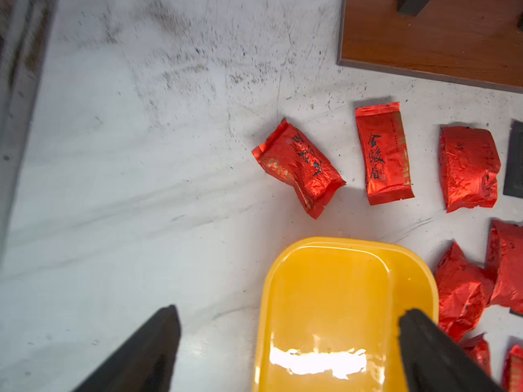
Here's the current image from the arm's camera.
Report the horizontal and vertical correction that brings the gripper in line with the stand near 502,53.
Right 25.8 cm, up 5.3 cm.
Distance, please: fingertips to the tray near 331,287.
23.1 cm.
how much further forward from the fingertips to the stand near 502,53
29.8 cm.
